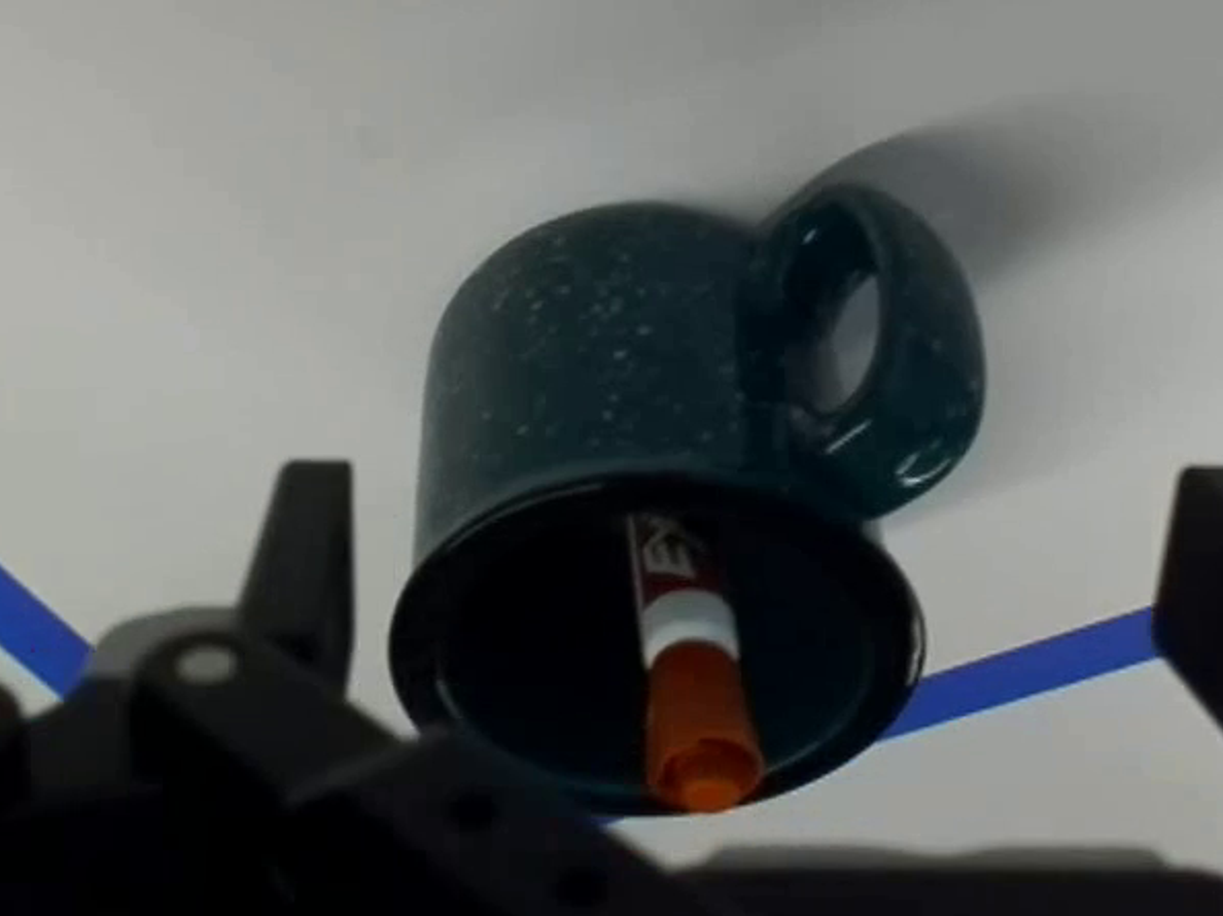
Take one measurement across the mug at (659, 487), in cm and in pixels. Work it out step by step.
Physical size ≈ 9.1 cm
Opposite edges: (421, 454), (880, 518)
Apparent size = sqrt((880 - 421)^2 + (518 - 454)^2) = 463 px
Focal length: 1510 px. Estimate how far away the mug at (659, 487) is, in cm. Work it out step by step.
Distance = focal length * physical size / apparent size = 1510 * 9.1 / 463 = 29.7 cm
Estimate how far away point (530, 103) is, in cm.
31.9
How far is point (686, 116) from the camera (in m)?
0.321
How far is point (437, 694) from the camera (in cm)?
30.0
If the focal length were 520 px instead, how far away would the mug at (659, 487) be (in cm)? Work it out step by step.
Distance = focal length * physical size / apparent size = 520 * 9.1 / 463 = 10.2 cm
